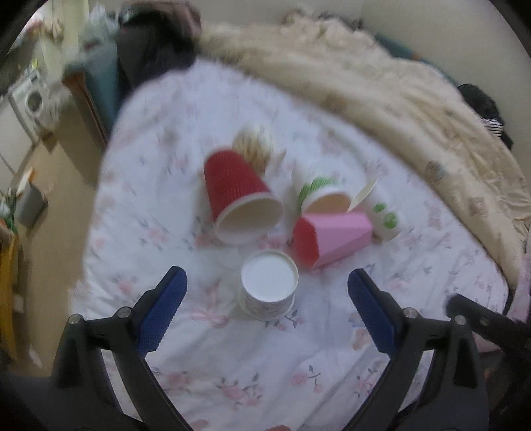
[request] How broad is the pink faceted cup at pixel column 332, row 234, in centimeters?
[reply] Best guess: 6 cm.
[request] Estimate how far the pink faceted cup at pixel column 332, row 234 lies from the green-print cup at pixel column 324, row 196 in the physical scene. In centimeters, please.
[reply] Roughly 5 cm.
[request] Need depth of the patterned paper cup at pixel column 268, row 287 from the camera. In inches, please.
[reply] That's 7 in.
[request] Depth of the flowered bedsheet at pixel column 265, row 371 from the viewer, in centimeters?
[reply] About 18 cm.
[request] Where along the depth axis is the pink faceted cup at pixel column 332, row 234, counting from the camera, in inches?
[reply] Estimated at 9 in.
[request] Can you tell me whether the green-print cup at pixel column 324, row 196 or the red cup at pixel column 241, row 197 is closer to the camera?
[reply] Should be the red cup.
